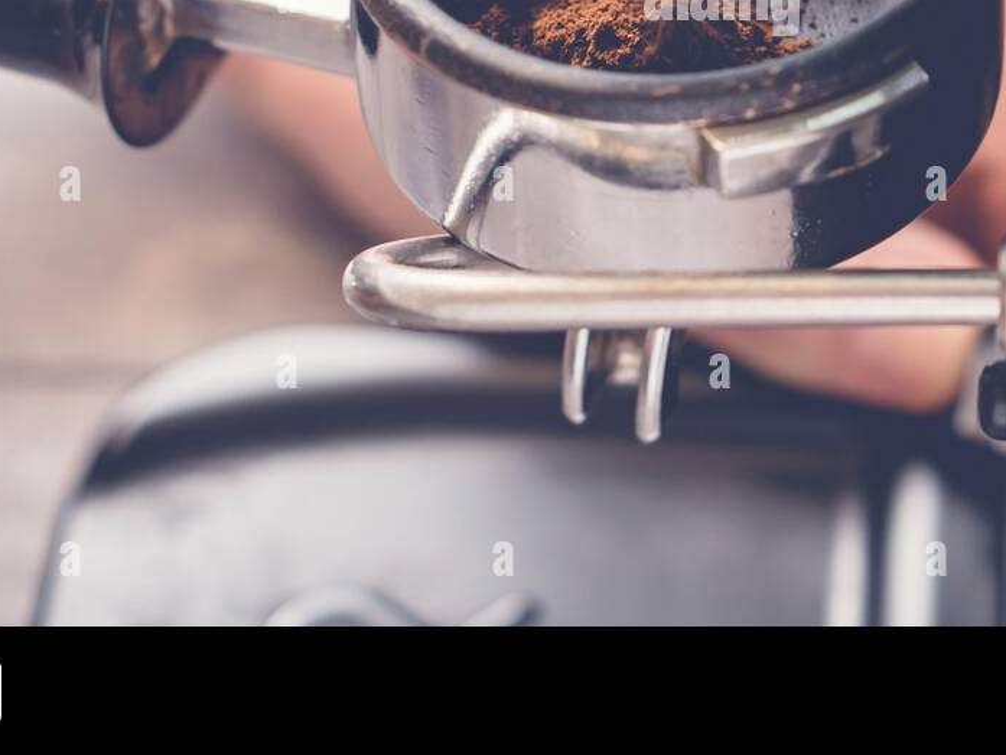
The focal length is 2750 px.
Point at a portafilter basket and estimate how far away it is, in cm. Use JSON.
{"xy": [700, 132], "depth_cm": 27.8}
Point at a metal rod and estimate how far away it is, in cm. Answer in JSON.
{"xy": [648, 299], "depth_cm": 29.4}
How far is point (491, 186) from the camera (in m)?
0.29
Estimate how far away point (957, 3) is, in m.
0.28
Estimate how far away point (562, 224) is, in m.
0.29
